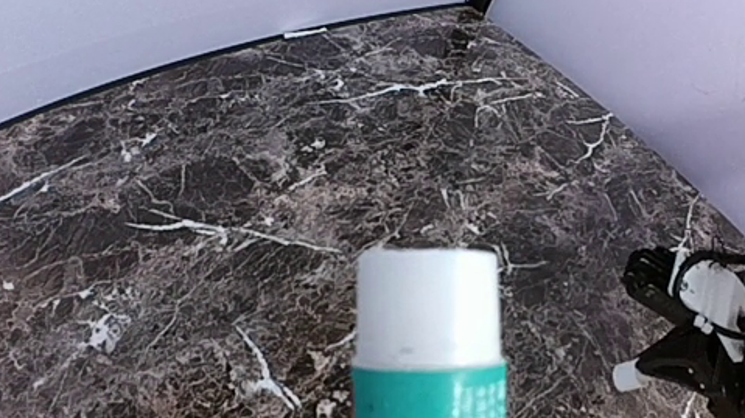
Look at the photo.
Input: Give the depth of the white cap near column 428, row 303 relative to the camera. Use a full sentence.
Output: The range from the camera to the white cap near column 428, row 303 is 0.073 metres.
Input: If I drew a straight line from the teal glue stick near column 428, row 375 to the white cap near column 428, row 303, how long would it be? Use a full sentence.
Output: The teal glue stick near column 428, row 375 and the white cap near column 428, row 303 are 0.010 metres apart.
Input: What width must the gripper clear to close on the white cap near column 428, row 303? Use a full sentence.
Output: Measured across, the white cap near column 428, row 303 comes to 0.021 metres.
